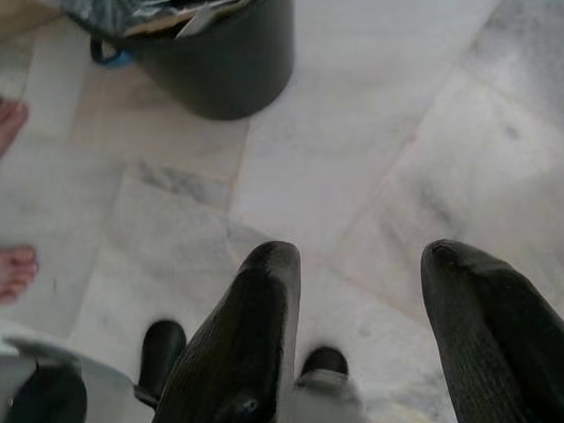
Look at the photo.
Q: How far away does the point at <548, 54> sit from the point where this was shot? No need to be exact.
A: The point at <548, 54> sits about 67 cm away.
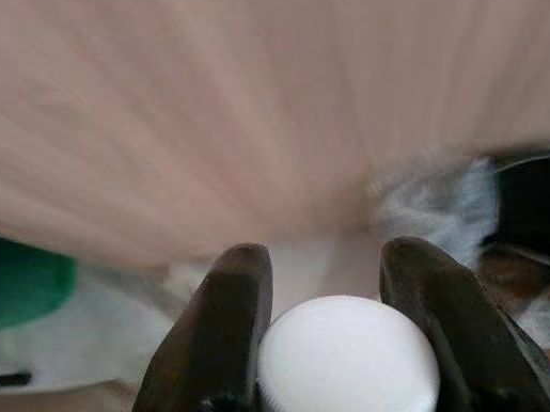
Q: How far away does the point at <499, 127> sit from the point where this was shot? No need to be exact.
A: The point at <499, 127> sits about 39 cm away.
